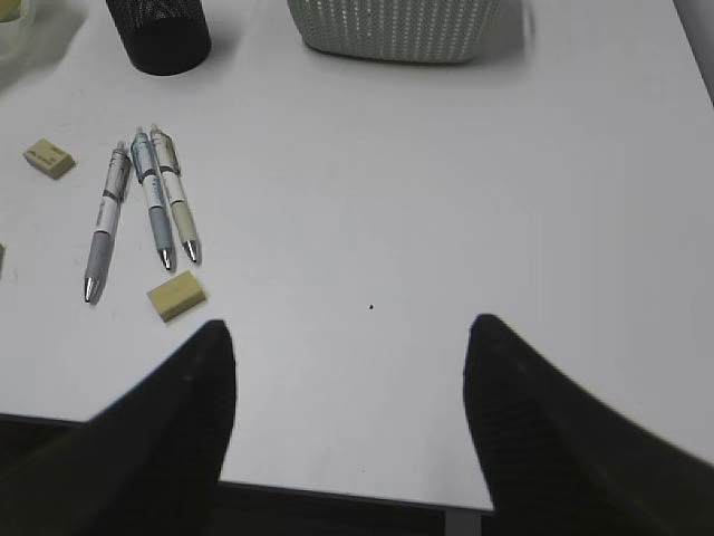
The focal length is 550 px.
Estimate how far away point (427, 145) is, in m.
0.429
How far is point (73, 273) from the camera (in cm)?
36.7
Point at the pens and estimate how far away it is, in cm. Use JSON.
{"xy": [154, 206], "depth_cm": 39.0}
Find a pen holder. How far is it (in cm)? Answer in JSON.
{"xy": [162, 34], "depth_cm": 44.9}
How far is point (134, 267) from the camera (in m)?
0.369
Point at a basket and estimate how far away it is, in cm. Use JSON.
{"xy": [391, 27], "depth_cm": 45.0}
